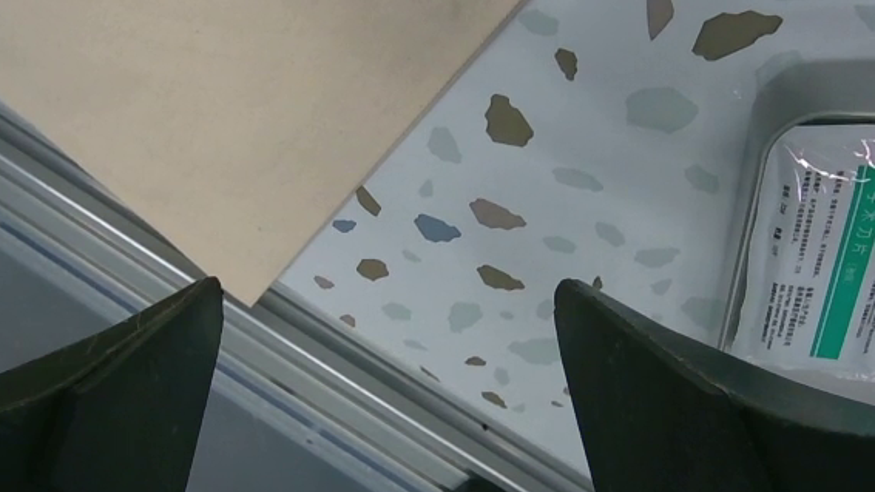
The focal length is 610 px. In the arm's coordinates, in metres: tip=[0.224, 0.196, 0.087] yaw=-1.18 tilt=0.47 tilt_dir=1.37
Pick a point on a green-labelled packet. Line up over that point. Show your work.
Green-labelled packet: pixel (814, 273)
Spot straight below the gripper: (480, 145)
Offset right in the picture: about 0.108 m
Offset up in the picture: about -0.017 m
Picture right, in the arm's axes = (cos(yaw), sin(yaw)) = (cos(-1.18), sin(-1.18)) = (0.381, -0.925)
Picture up, in the arm's axes = (-sin(yaw), cos(yaw)) = (0.925, 0.381)
Move = offset right * picture right + offset up * picture up = 0.108 * (0.381, -0.925) + (-0.017) * (0.925, 0.381) = (0.025, -0.106) m
Goal = tip + move = (0.224, 0.196) + (0.025, -0.106) = (0.249, 0.090) m
Length of the move = sqrt(0.025^2 + (-0.106)^2) = 0.109 m
Lined up to begin with (within 0.02 m)? 0.109 >= 0.02, so no
